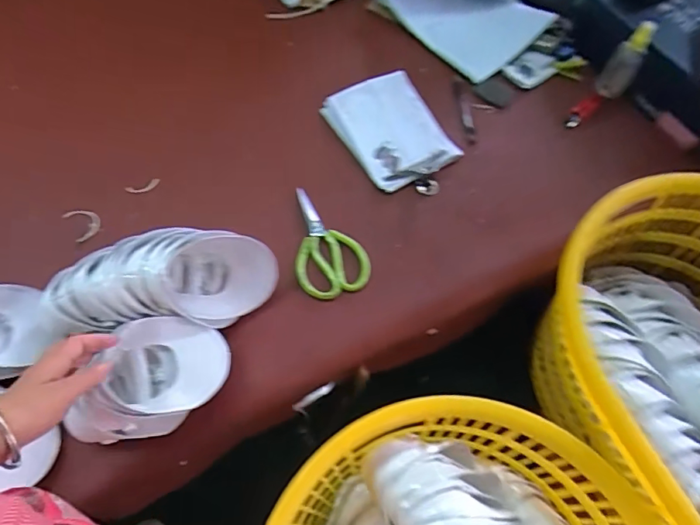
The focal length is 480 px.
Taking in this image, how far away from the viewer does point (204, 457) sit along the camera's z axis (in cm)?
63.5

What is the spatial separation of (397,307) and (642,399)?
334 mm

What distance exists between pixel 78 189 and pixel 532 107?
1.169 metres

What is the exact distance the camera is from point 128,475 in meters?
0.597

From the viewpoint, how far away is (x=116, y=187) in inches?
52.72

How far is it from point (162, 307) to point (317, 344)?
213 millimetres

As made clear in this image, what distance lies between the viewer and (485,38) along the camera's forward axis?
0.834m

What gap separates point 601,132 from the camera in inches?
31.02

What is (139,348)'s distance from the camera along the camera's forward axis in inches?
24.54

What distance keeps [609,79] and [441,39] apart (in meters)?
0.290

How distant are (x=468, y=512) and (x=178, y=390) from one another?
1.219ft

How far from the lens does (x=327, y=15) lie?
901 mm

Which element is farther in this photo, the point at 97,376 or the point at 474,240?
the point at 474,240

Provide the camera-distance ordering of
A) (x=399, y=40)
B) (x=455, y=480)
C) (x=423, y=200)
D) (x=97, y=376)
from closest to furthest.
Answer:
(x=97, y=376)
(x=455, y=480)
(x=423, y=200)
(x=399, y=40)

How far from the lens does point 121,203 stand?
133.0 cm

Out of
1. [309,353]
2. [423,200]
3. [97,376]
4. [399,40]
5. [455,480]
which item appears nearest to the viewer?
[97,376]

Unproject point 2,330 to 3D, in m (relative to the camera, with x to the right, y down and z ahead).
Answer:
(-0.468, 0.091, 0.645)

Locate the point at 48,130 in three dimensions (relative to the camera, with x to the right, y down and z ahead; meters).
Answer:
(-0.794, -0.348, 1.259)

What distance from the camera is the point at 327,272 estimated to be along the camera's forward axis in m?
0.698

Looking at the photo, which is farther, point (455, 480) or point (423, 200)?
point (423, 200)

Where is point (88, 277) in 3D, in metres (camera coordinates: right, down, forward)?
(-0.338, 0.020, 0.618)

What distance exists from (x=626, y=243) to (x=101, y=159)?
1276mm

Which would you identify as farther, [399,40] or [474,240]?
[399,40]
